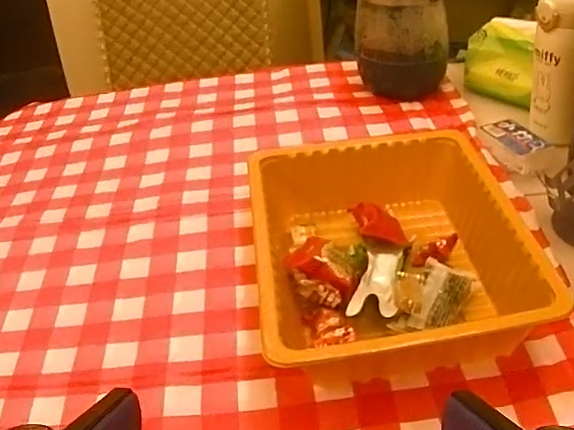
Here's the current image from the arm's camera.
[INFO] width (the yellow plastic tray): 212 mm
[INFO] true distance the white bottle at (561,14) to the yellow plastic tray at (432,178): 241 mm
